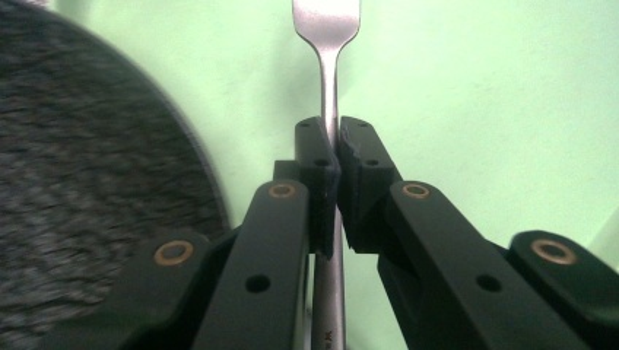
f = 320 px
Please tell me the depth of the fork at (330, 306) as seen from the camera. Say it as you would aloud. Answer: nine centimetres
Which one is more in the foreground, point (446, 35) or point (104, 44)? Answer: point (104, 44)
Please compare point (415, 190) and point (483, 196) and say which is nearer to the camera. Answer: point (415, 190)
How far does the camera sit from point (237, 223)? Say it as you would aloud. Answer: thirteen centimetres
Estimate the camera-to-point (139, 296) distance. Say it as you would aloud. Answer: five centimetres
